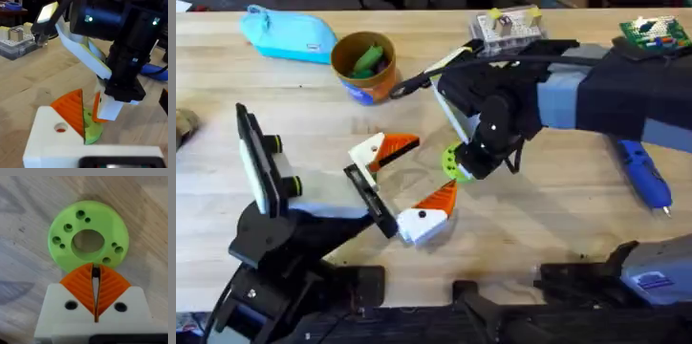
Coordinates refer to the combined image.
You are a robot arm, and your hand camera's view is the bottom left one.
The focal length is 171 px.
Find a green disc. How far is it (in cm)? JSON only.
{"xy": [65, 236], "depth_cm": 19.4}
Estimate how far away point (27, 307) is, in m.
0.259
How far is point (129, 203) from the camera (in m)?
0.184
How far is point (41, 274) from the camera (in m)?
0.229
